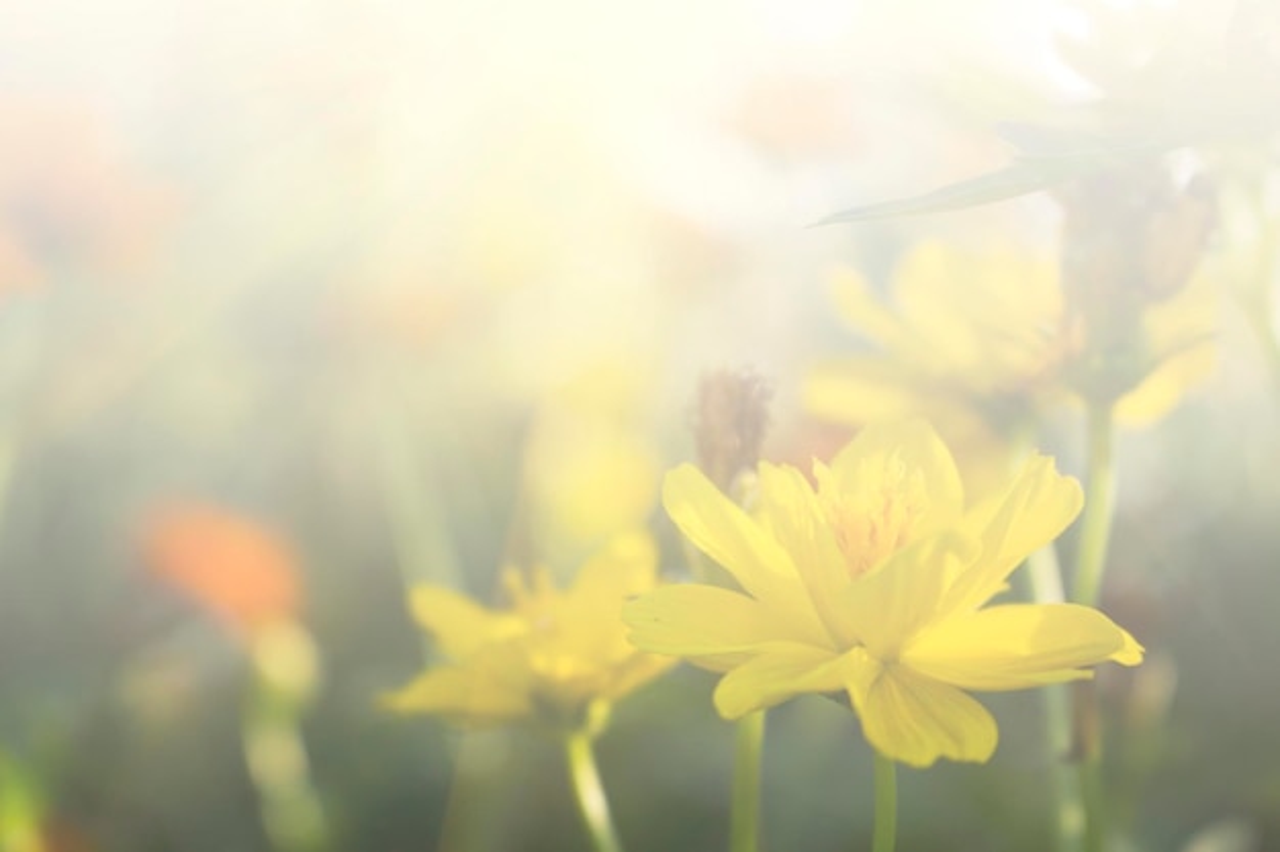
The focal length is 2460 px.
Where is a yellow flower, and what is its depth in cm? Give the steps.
Pixel: (878, 593)
Opposite edges: (628, 605), (1139, 646)
Size in the image = √((1139 - 628)² + (646 - 605)²) = 513 px
Real size ≈ 5.2 cm
Distance = focal length × real size / size in the image = 2460 × 5.2 / 513 = 24.9 cm
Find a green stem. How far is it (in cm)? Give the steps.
Pixel: (1096, 507)
Opposite edges: (1086, 605), (1105, 405)
Size in the image = √((1105 - 1086)² + (605 - 405)²) = 201 px
Real size ≈ 2.4 cm
Distance = focal length × real size / size in the image = 2460 × 2.4 / 201 = 29.4 cm
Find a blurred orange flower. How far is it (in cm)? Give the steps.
Pixel: (223, 564)
Opposite edges: (148, 522), (299, 607)
Size in the image = √((299 - 148)² + (607 - 522)²) = 173 px
Real size ≈ 3.5 cm
Distance = focal length × real size / size in the image = 2460 × 3.5 / 173 = 49.8 cm
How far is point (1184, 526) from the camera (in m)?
0.48
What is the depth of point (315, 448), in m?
0.65
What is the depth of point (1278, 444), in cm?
49.8
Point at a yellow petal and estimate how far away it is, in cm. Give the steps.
Pixel: (1019, 646)
Opposite edges: (902, 654), (1131, 638)
Size in the image = √((1131 - 902)² + (654 - 638)²) = 230 px
Real size ≈ 2.3 cm
Distance = focal length × real size / size in the image = 2460 × 2.3 / 230 = 24.6 cm
